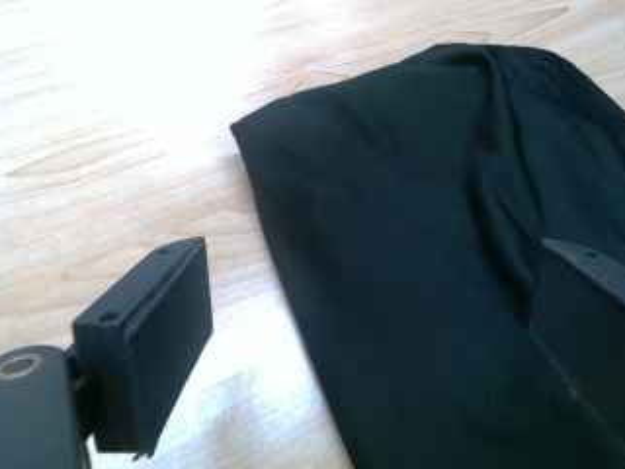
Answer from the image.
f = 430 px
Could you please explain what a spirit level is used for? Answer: A spirit level is used to check whether a surface is perfectly horizontal or vertical.
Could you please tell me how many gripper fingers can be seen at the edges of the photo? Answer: Two gripper fingers can be seen, one on each side.
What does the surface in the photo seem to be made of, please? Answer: It seems to be made of light-coloured wood, or a material with a wood-grain finish.
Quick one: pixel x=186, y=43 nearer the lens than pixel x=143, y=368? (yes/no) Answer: no
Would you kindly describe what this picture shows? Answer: A piece of dark fabric lies on a pale wood-grain surface, with the dark fingers of a gripper reaching in from the left and right.
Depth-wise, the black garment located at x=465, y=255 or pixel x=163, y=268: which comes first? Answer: pixel x=163, y=268
